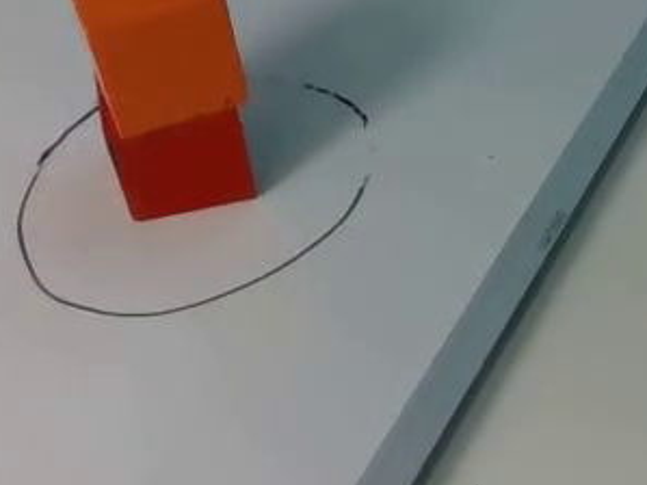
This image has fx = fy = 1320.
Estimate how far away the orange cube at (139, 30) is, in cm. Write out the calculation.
Real size ≈ 4.7 cm
Opposite edges: (90, 45), (225, 5)
Size in the image = √((225 - 90)² + (45 - 5)²) = 141 px
Depth = focal length · real size / size in the image = 1320 · 4.7 / 141 = 44.0 cm
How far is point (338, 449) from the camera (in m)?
0.456
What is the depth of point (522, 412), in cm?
47.1
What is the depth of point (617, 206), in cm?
53.5
